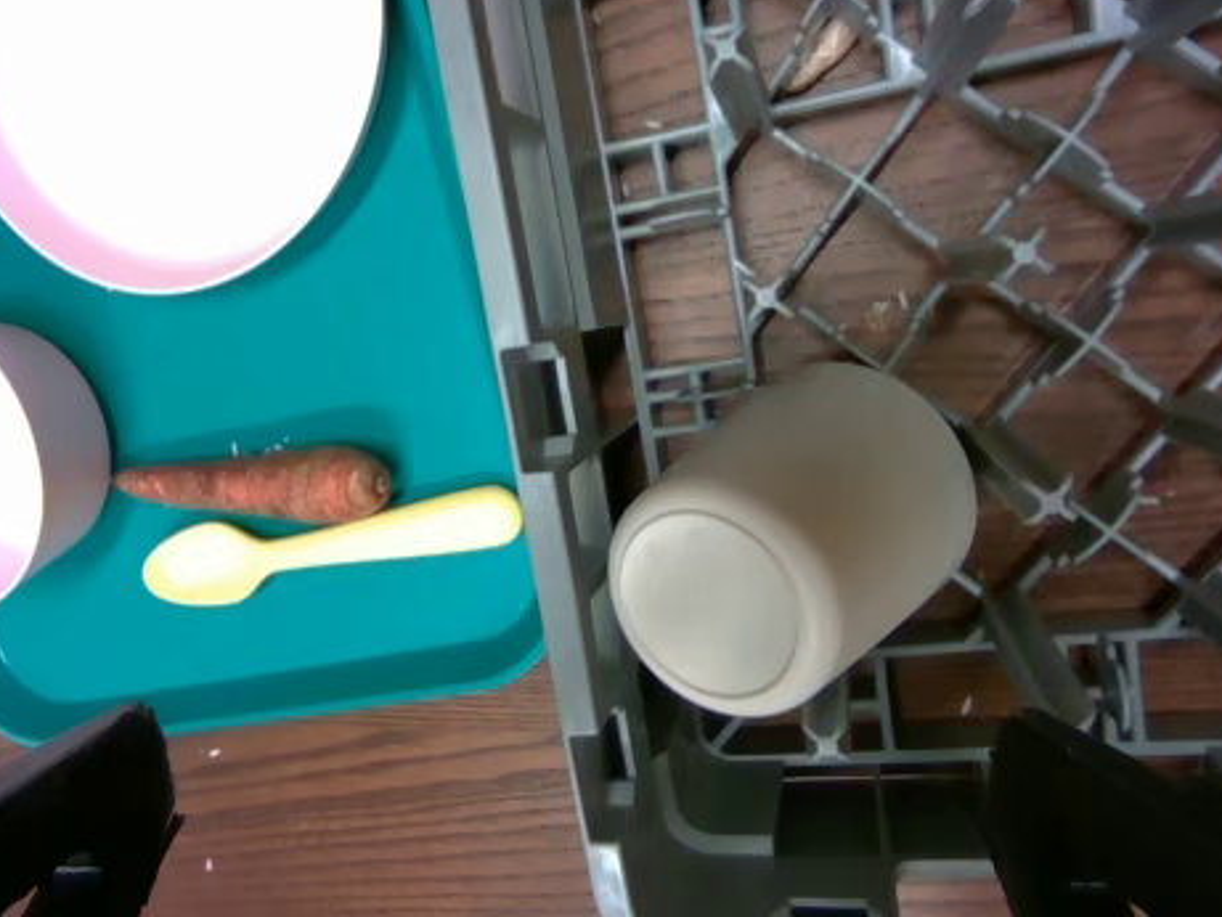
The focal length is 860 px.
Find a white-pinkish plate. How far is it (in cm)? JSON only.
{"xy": [155, 91], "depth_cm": 31.5}
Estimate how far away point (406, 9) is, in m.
0.283
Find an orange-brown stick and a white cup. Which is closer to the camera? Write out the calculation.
Orange-brown stick: at (327, 483), depth ~ 30.0 cm
White cup: at (791, 536), depth ~ 17.2 cm
Depths: 17.2 < 30.0
Closer: white cup
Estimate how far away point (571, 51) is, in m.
0.252
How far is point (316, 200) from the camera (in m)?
0.300
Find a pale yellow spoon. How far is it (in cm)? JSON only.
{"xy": [208, 568], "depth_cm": 33.5}
